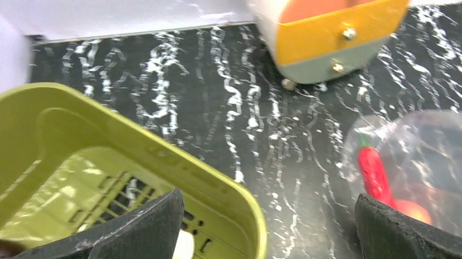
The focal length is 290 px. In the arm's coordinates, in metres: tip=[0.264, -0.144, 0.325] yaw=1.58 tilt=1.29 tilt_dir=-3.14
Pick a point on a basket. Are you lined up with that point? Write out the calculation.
Basket: at (82, 164)
Where the gripper would land if it went straight down: (265, 243)
Offset right in the image: about -0.300 m
Offset up in the image: about 0.143 m
Image right, in the arm's axes = (cos(yaw), sin(yaw)) = (cos(1.58), sin(1.58)) = (-0.009, 1.000)
Image up, in the arm's axes = (-sin(yaw), cos(yaw)) = (-1.000, -0.009)
Move = offset right * image right + offset up * image up = -0.300 * (-0.009, 1.000) + 0.143 * (-1.000, -0.009) = (-0.140, -0.301) m
New position = tip + move = (0.264, -0.144) + (-0.140, -0.301) = (0.124, -0.445) m
Length of the move = sqrt((-0.140)^2 + (-0.301)^2) = 0.332 m
Lined up (within 0.02 m)? 0.332 >= 0.02, so no
